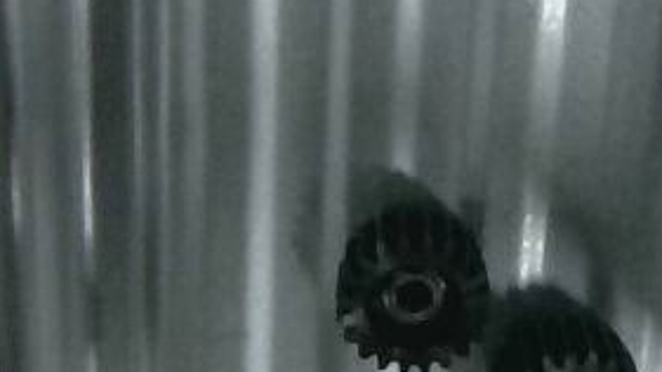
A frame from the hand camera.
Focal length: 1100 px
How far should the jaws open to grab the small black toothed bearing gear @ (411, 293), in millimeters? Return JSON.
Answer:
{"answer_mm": 21}
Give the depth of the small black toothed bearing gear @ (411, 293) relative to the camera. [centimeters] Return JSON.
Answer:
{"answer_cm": 15.4}
